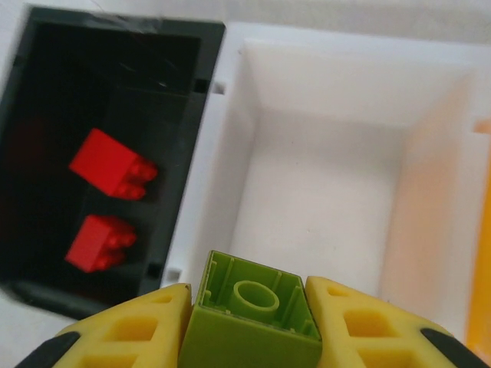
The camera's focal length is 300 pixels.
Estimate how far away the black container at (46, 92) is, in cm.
17.4
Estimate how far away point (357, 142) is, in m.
0.199
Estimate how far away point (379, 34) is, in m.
0.214
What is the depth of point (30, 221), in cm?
18.3
